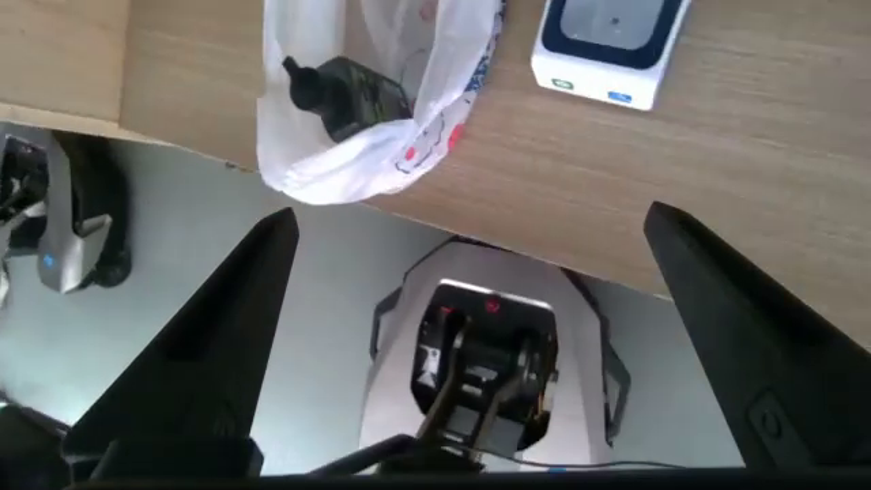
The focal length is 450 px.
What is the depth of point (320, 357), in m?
1.387
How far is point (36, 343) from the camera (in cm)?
189.1
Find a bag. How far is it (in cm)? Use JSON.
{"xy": [327, 168], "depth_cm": 35.3}
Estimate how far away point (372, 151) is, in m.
0.348
